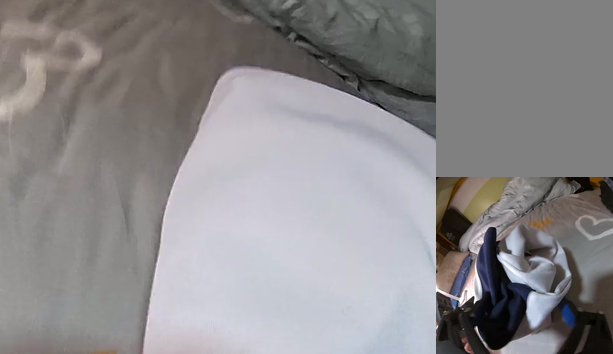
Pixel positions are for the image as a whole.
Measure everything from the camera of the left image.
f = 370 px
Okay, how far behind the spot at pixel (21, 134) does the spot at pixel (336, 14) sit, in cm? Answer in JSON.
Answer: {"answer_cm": 32.0}
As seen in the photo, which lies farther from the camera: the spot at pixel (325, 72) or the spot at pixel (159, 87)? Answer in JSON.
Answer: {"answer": "spot at pixel (325, 72)"}
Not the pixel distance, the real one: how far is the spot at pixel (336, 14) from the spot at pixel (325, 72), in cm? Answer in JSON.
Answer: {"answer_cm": 10.1}
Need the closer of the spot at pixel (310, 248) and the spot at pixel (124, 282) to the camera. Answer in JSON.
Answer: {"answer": "spot at pixel (310, 248)"}
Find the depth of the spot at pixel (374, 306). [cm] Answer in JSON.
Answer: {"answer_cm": 11.4}
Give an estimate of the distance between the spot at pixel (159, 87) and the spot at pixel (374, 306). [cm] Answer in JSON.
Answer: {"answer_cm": 23.8}
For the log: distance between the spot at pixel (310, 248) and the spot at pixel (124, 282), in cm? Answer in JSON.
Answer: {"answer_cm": 8.7}
